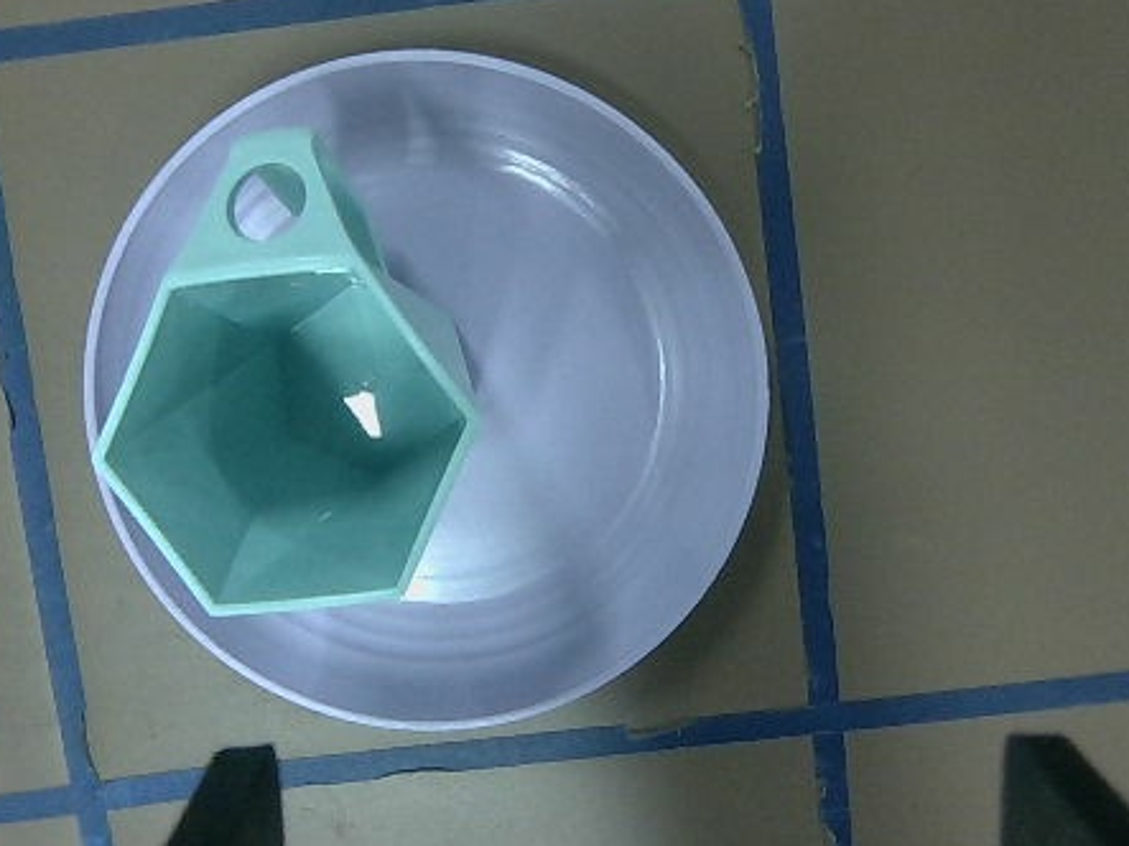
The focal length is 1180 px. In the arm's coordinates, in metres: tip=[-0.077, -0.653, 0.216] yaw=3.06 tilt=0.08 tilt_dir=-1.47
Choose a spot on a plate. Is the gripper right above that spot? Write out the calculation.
Plate: at (521, 200)
Spot straight below the gripper: (597, 500)
Error right in the picture ≈ -0.023 m
Error up in the picture ≈ 0.094 m
Picture right, in the arm's axes = (cos(yaw), sin(yaw)) = (cos(3.06), sin(3.06)) = (-0.997, 0.082)
Picture up, in the arm's axes = (-sin(yaw), cos(yaw)) = (-0.082, -0.997)
Move = error right × picture right + error up × picture up = -0.023 × (-0.997, 0.082) + 0.094 × (-0.082, -0.997) = (0.015, -0.096) m
Goal = tip + move = (-0.077, -0.653) + (0.015, -0.096) = (-0.062, -0.749) m
Length of the move = √(0.015² + (-0.096)²) = 0.097 m
Lined up (within 0.02 m)? 0.097 ≥ 0.02, so no
